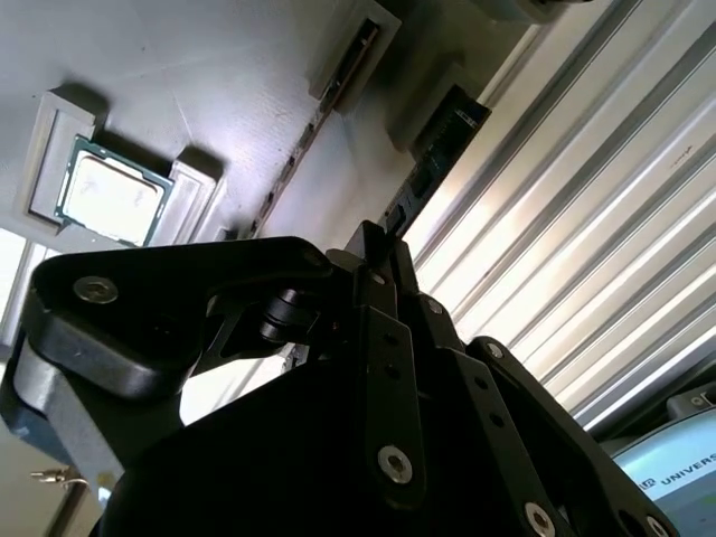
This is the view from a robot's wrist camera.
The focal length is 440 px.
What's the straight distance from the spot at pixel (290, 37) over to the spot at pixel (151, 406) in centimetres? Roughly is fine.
14 centimetres
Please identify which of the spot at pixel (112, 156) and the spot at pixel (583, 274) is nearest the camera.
the spot at pixel (112, 156)
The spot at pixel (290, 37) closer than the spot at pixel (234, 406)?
no
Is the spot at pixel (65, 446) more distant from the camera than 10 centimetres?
no
